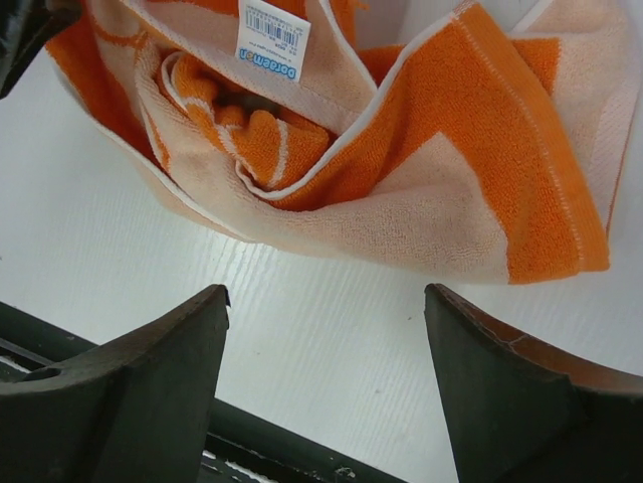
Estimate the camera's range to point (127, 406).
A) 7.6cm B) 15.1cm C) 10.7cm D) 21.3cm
A
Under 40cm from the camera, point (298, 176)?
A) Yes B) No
A
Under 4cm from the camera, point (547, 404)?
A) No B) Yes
A
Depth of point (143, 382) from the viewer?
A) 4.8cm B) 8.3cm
B
